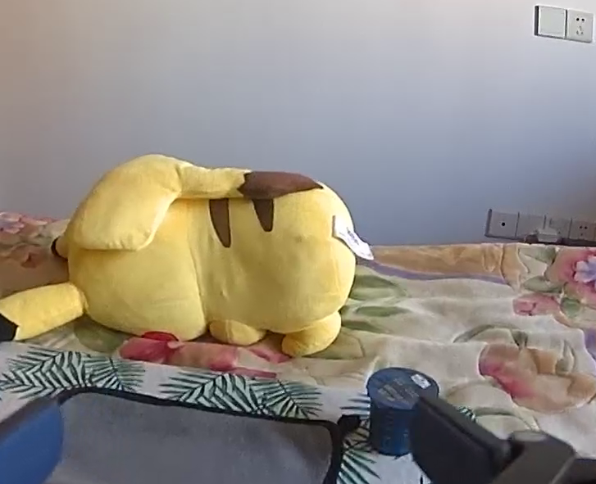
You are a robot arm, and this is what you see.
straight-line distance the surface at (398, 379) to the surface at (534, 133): 127.8 cm
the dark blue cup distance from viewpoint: 53.3 cm
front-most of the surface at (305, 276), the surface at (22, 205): the surface at (305, 276)
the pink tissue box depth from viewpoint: no pink tissue box in view
